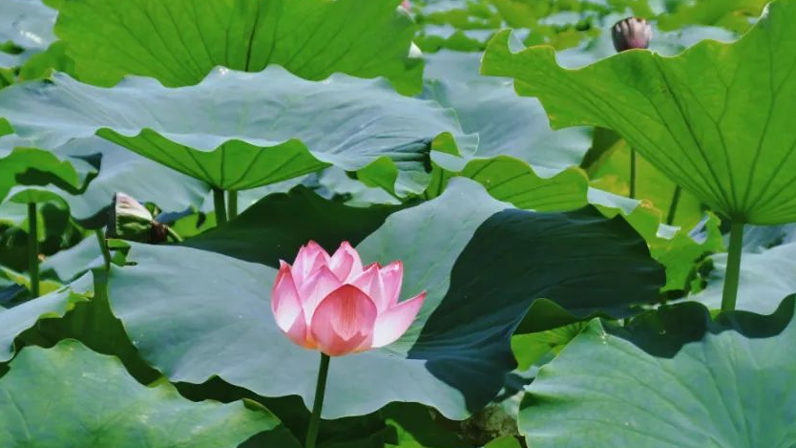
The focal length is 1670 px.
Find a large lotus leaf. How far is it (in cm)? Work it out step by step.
Pixel: (450, 324)
Endpoints: (132, 336), (659, 270)
Size in pixels = sqrt((659 - 132)^2 + (336 - 270)^2) = 531 px
Real size: about 59.5 cm
Distance = focal length * real size / size in pixels = 1670 * 59.5 / 531 = 187.1 cm
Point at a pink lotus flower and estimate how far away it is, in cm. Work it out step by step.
Pixel: (341, 301)
Endpoints: (273, 290), (418, 312)
Size in pixels = sqrt((418 - 273)^2 + (312 - 290)^2) = 147 px
Real size: about 14.4 cm
Distance = focal length * real size / size in pixels = 1670 * 14.4 / 147 = 163.6 cm
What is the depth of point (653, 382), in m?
1.750
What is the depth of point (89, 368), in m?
1.669
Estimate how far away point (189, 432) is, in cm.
161.7
